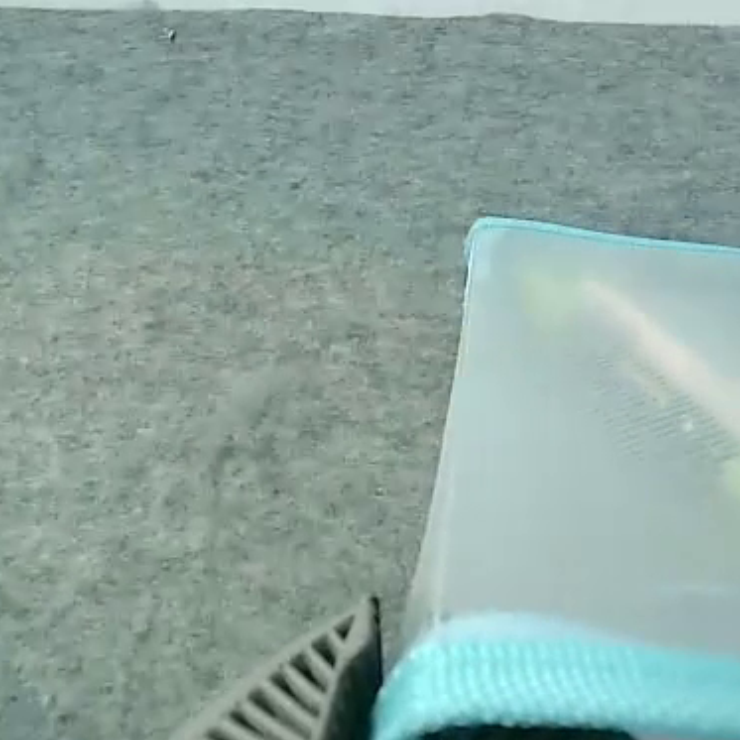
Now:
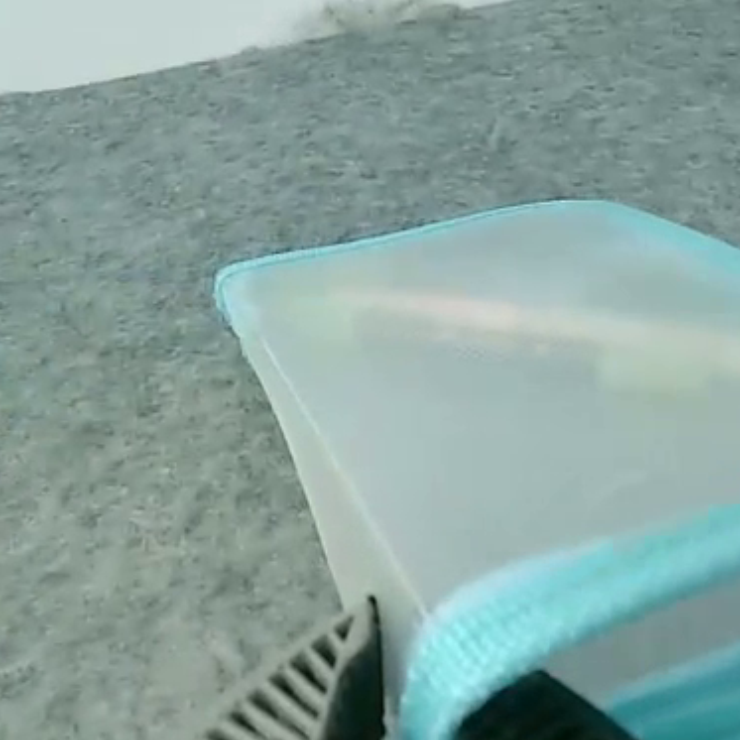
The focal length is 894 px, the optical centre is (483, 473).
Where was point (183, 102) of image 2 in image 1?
[681, 61]
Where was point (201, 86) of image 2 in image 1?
[701, 49]
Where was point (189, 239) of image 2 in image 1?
[665, 196]
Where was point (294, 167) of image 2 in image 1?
out of view
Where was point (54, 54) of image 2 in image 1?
out of view
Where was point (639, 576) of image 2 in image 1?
moved
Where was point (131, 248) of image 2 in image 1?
[608, 191]
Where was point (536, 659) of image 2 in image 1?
moved
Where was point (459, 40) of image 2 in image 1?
out of view
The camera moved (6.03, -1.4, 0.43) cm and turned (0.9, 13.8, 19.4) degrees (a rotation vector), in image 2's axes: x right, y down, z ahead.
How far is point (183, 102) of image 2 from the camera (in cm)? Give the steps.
In image 1: (681, 61)
Lens distortion: small
Without the rotation = (681, 61) rotated by (-0.9, -13.8, -19.4) degrees = (323, 74)
Shift in x = 323 - 183 = 140 px
Pixels from centre = 323 - 483 = -160 px
Depth = (focal length * move right - pixels from centre * move ahead) / shift = (894 * 6.03 - (-160) * 0.43) / 140 = (5390.82 - (-68.8)) / 140 = 5459.62 / 140 = 39.0 cm
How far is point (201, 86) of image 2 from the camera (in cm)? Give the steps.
In image 1: (701, 49)
Lens distortion: small
Without the rotation = (701, 49) rotated by (-0.9, -13.8, -19.4) degrees = (338, 58)
Shift in x = 338 - 201 = 137 px
Pixels from centre = 338 - 483 = -145 px
Depth = (focal length * move right - pixels from centre * move ahead) / shift = (894 * 6.03 - (-145) * 0.43) / 137 = (5390.82 - (-62.35)) / 137 = 5453.17 / 137 = 39.8 cm
